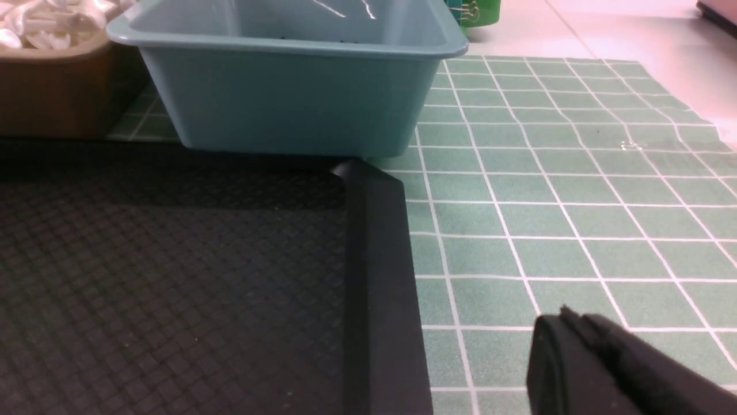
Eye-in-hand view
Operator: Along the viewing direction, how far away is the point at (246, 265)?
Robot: Depth: 12.6 inches.
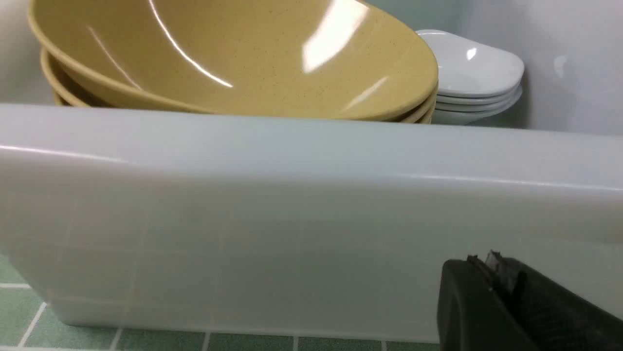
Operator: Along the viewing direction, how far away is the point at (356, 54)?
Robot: Depth: 12.5 inches.
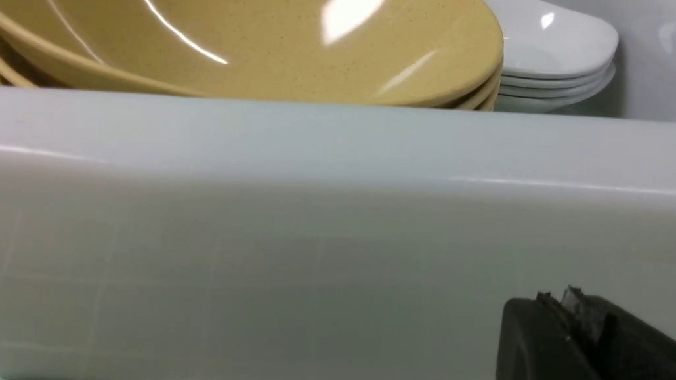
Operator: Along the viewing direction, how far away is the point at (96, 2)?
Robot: Depth: 11.2 inches.
